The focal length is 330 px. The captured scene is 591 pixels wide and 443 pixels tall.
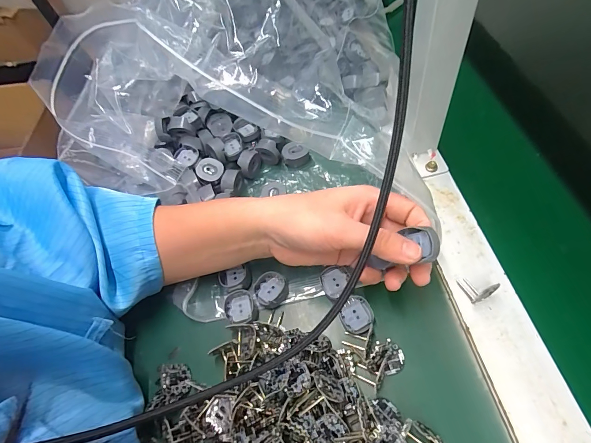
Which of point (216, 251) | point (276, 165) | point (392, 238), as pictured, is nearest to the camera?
point (392, 238)

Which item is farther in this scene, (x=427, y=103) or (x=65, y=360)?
(x=427, y=103)

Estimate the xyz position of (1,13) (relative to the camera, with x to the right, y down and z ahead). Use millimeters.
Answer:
(-1465, -1041, 1736)

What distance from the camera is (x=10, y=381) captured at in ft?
0.63

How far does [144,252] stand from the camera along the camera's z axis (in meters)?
0.26

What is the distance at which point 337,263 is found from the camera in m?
0.27

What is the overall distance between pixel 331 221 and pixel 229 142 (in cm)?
19.4

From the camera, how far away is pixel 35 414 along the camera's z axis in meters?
0.19

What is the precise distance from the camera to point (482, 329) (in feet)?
0.81

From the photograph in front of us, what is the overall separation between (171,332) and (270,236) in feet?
0.43

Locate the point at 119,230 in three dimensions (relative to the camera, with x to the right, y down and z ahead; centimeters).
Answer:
(-13.7, 0.7, 26.9)

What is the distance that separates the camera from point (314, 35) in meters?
0.29

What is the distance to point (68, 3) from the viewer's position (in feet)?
6.61

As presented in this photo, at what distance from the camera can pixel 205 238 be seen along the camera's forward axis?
255mm

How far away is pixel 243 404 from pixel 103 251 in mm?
157

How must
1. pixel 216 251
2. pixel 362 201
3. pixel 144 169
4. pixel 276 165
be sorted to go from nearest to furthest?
pixel 362 201
pixel 216 251
pixel 144 169
pixel 276 165

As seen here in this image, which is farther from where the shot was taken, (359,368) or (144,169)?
(144,169)

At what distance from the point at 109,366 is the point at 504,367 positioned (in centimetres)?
27.5

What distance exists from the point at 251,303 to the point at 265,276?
2.5cm

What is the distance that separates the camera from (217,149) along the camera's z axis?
35.2 cm

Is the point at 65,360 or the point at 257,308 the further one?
the point at 257,308

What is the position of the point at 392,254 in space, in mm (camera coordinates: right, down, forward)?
(62, 21, 208)

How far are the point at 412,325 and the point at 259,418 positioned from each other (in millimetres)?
131
